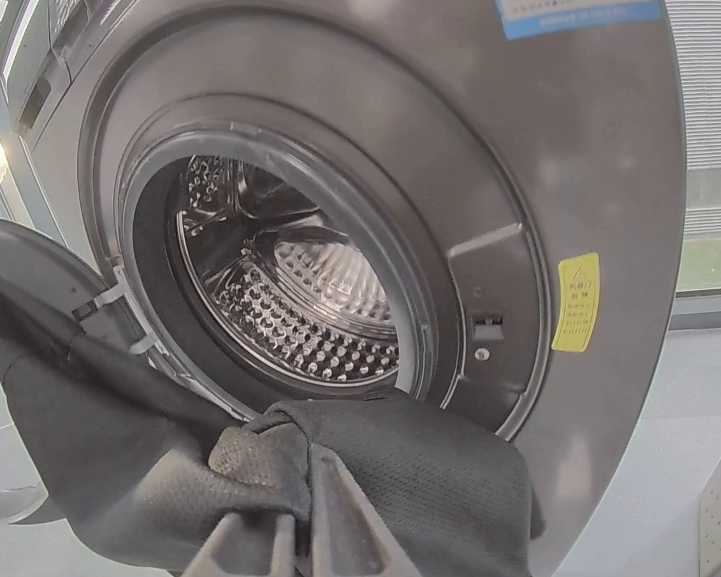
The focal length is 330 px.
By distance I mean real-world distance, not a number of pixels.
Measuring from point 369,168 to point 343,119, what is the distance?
2.9 cm

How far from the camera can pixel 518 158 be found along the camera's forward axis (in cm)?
13.4

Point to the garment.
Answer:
(433, 498)

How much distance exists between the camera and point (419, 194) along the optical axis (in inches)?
6.59

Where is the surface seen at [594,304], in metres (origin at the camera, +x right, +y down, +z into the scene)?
(0.117, 0.009, 0.152)

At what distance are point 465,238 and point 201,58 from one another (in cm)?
18.7

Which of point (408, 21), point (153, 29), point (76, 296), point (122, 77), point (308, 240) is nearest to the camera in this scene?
point (408, 21)

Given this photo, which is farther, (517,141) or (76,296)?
(76,296)

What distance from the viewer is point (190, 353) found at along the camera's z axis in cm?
36.7

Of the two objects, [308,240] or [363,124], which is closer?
[363,124]

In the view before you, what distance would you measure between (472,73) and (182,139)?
0.184m

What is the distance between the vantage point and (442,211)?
0.168 m

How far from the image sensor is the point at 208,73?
165 millimetres

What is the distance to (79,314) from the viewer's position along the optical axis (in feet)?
0.973

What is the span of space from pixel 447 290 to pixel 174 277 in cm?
33.4

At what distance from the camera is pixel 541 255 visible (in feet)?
0.499

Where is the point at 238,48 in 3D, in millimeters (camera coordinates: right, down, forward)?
(-63, -135, 149)

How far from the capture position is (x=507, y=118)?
126 mm
